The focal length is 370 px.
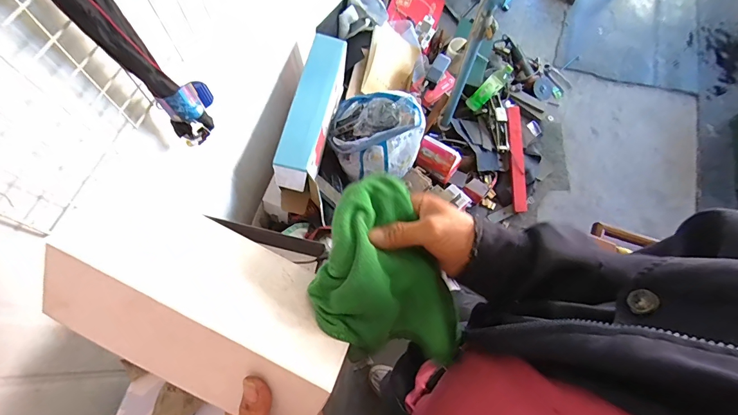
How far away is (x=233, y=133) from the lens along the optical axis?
3.098 feet

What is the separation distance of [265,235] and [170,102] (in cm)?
25.4

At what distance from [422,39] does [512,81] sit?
42.0cm

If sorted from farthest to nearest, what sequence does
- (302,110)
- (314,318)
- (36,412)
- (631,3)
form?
(631,3)
(302,110)
(36,412)
(314,318)

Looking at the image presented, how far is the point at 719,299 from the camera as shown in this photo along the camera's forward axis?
0.226 m

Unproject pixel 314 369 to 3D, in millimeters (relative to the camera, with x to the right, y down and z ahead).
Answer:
(-44, 129, 297)

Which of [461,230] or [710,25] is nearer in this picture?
[461,230]

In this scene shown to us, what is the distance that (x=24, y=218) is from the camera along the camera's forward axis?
477mm

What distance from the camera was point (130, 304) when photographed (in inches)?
11.53

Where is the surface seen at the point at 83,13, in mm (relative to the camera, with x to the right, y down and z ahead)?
(-314, -213, 410)

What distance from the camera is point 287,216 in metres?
1.177

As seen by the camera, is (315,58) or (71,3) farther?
(315,58)

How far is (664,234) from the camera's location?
4.741 feet

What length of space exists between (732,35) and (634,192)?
0.628 m

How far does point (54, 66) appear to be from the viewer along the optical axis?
46.8 cm

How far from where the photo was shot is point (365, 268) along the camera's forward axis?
334 millimetres

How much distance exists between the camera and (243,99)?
937 mm

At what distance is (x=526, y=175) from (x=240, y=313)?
57.03 inches

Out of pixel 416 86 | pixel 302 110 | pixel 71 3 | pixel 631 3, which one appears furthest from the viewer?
pixel 631 3

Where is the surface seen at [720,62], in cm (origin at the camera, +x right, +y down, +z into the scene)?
(134.7, -55.6, 143.1)

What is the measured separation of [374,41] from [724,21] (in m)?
1.226

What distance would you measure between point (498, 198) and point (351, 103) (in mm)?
738
